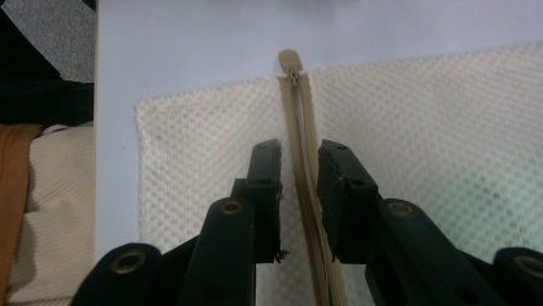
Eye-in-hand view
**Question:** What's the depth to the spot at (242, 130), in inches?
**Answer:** 5.6 inches

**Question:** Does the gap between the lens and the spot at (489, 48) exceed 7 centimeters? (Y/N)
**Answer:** Y

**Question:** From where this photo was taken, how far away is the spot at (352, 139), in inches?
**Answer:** 5.6 inches

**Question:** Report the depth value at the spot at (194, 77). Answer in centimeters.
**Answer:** 15.4 centimeters

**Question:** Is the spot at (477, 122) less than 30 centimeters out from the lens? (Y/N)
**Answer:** Y

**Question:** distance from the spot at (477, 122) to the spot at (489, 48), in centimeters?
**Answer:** 4.9 centimeters

